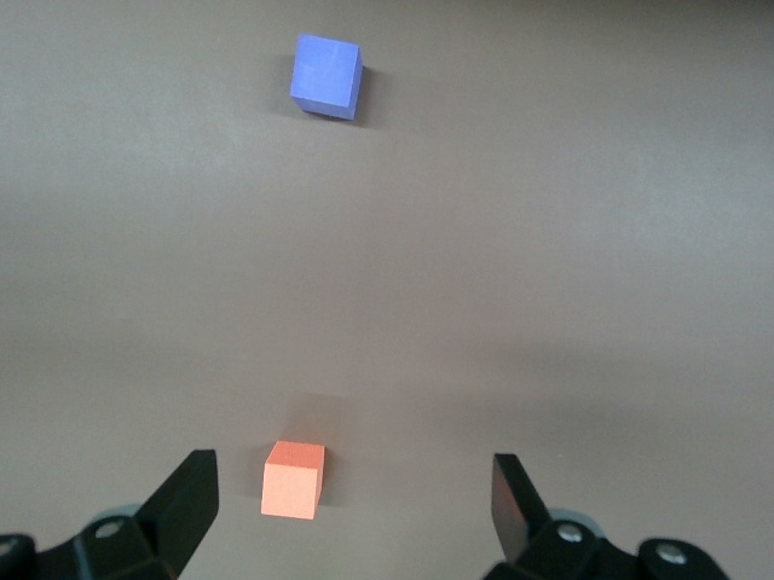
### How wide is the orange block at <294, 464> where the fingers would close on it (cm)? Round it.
Approximately 6 cm.

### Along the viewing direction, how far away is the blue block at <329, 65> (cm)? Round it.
Approximately 46 cm.

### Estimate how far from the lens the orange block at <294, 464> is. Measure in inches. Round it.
Roughly 21 in.

